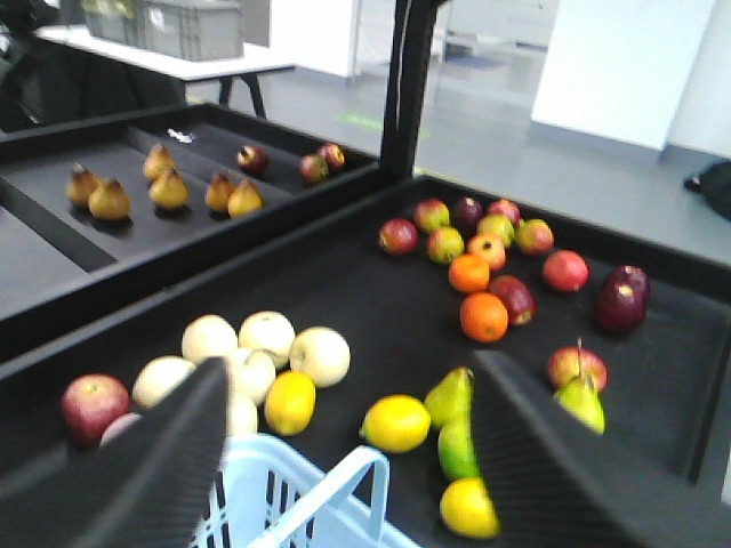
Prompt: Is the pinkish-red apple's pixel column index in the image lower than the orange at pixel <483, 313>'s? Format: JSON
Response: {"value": "yes"}

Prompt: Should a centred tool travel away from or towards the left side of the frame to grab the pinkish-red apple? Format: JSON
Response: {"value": "towards"}

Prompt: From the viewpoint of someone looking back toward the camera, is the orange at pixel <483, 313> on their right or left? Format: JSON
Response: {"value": "left"}

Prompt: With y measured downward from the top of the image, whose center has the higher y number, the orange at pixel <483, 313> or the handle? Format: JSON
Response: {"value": "the handle"}

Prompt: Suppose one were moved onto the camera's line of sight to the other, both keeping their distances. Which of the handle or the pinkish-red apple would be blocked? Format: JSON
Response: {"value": "the pinkish-red apple"}

